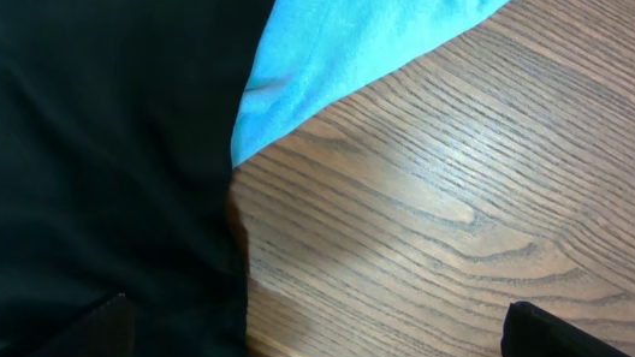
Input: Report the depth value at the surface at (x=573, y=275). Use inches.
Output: 8.6 inches
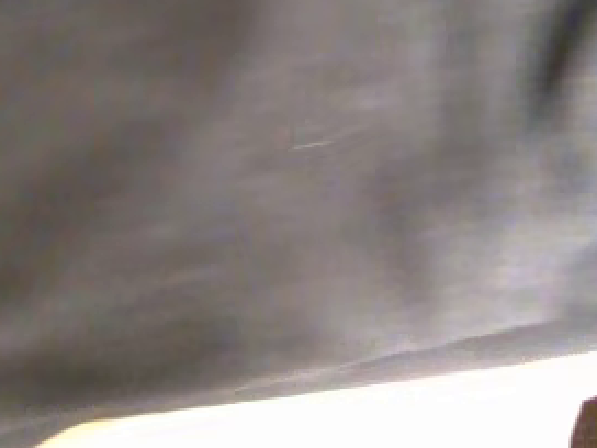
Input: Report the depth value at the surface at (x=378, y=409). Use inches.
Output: 8.9 inches
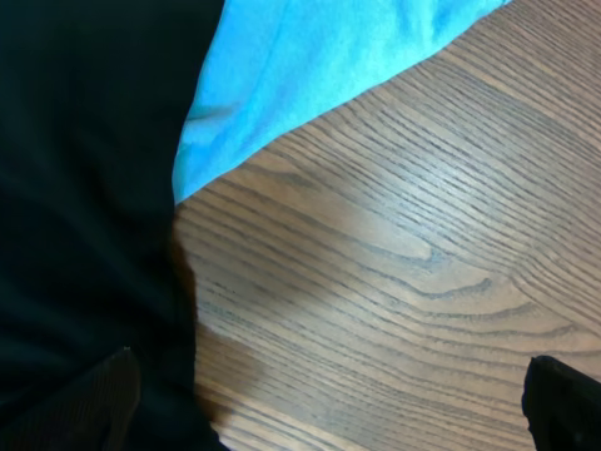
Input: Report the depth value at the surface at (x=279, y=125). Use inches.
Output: 7.9 inches
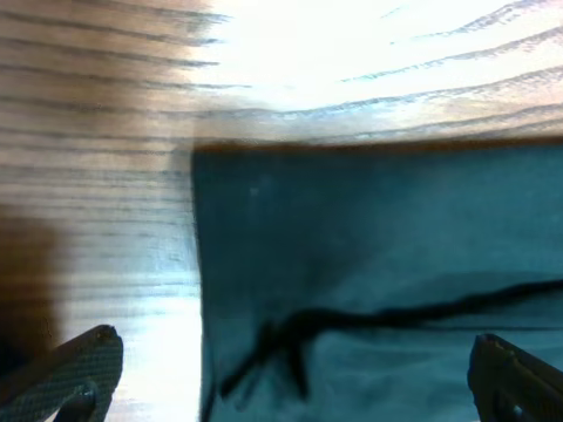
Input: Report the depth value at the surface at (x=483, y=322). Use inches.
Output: 7.0 inches
